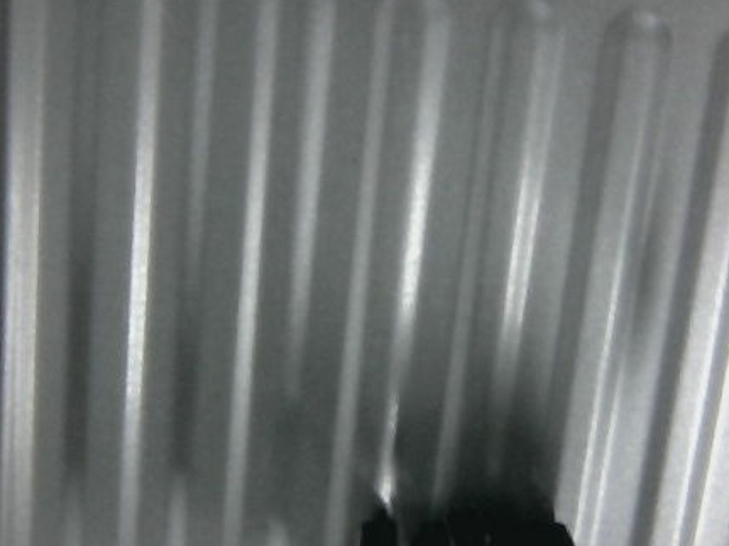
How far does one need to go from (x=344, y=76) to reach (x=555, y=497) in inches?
3.52

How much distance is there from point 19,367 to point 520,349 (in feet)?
0.31

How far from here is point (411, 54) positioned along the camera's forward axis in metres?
0.14

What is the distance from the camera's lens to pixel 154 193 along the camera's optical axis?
145mm

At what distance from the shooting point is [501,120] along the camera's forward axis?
0.14 m

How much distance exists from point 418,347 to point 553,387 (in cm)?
2.7

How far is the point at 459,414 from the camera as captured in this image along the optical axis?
15.0cm

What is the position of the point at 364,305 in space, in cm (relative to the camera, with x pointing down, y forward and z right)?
(0.6, 14.7, 0.0)

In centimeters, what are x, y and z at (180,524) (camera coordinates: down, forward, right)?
(4.9, 15.5, -3.6)

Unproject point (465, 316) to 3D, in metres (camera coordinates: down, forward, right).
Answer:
(0.008, 0.147, 0.019)

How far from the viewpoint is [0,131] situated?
14.4cm

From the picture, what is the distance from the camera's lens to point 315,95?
0.14 meters

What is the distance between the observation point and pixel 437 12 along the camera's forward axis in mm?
139

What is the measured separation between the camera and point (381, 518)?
15.3cm

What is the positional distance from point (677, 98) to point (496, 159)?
0.03m

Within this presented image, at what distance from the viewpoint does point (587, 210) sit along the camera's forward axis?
14.3 centimetres

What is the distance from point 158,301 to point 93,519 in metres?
0.05

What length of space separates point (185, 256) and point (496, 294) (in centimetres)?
5.8
